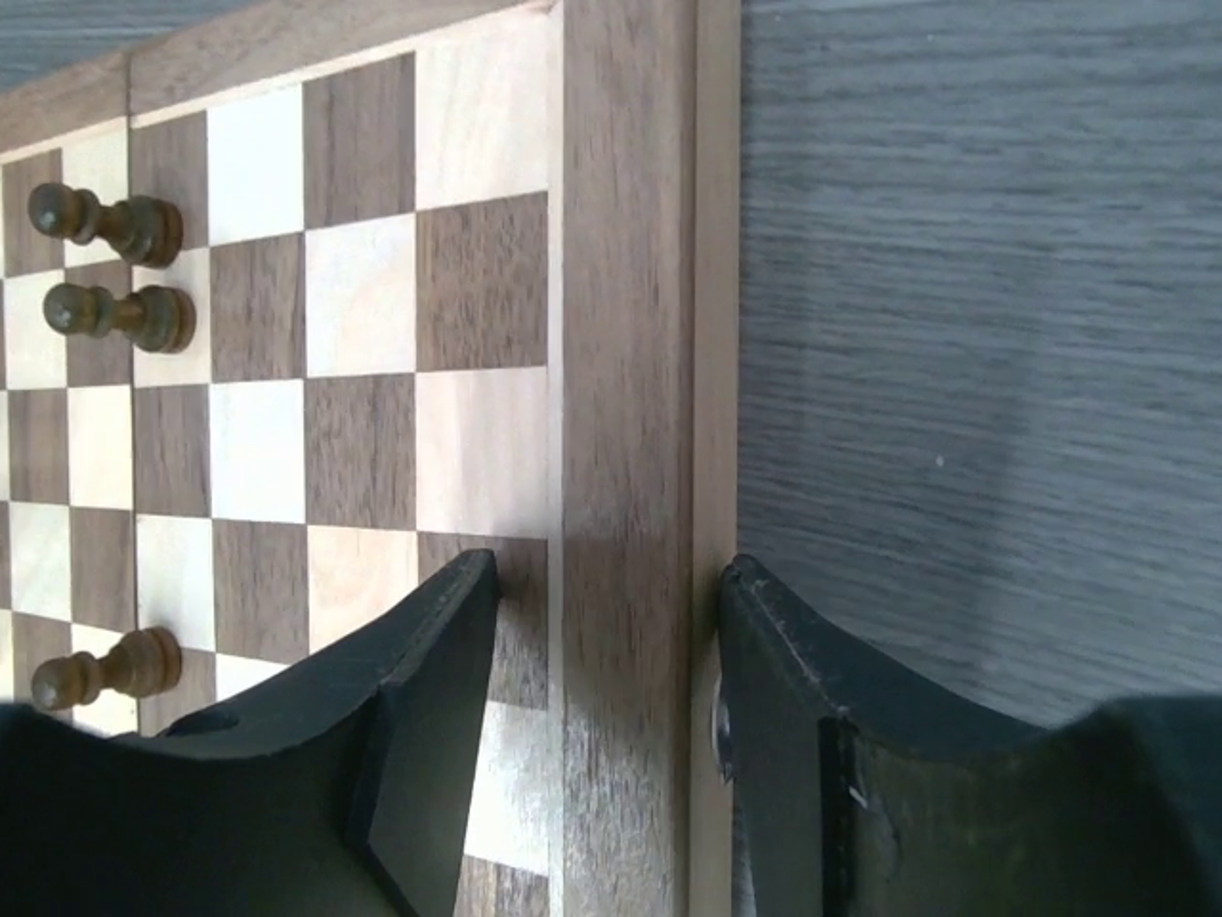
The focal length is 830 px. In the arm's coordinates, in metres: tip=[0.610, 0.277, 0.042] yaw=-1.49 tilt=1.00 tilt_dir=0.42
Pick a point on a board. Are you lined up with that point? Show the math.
Board: pixel (228, 488)
Spot straight below the gripper: (603, 569)
Offset right in the image ≈ -0.084 m
Offset up in the image ≈ 0.016 m
Image right, in the arm's axes = (cos(yaw), sin(yaw)) = (cos(-1.49), sin(-1.49)) = (0.081, -0.997)
Image up, in the arm's axes = (-sin(yaw), cos(yaw)) = (0.997, 0.081)
Move = offset right · image right + offset up · image up = -0.084 · (0.081, -0.997) + 0.016 · (0.997, 0.081) = (0.009, 0.085) m
Goal = tip + move = (0.610, 0.277) + (0.009, 0.085) = (0.619, 0.362) m
Length of the move = √(0.009² + 0.085²) = 0.085 m
Lined up (within 0.02 m)? 0.085 ≥ 0.02, so no
